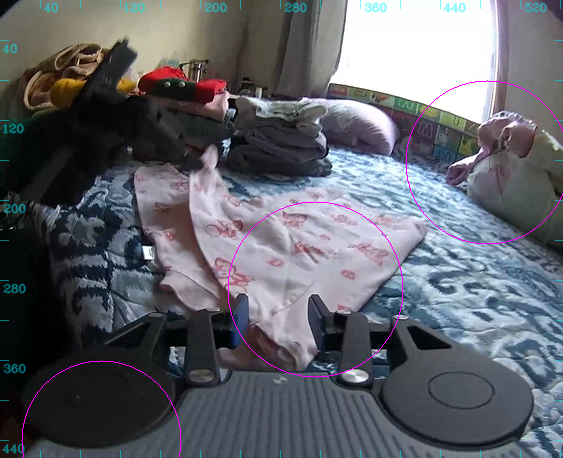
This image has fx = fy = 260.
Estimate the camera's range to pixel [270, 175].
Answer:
I'd say 55.3 cm.
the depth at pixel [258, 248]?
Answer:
I'd estimate 26.9 cm.
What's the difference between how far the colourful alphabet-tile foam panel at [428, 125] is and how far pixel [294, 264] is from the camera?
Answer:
118.4 cm.
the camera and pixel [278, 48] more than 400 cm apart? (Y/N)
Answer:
N
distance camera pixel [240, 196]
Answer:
About 40.8 cm from the camera.
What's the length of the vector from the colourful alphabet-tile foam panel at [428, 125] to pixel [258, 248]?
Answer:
My estimate is 174.7 cm.
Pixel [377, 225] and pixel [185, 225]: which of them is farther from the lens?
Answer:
Pixel [377, 225] is farther.
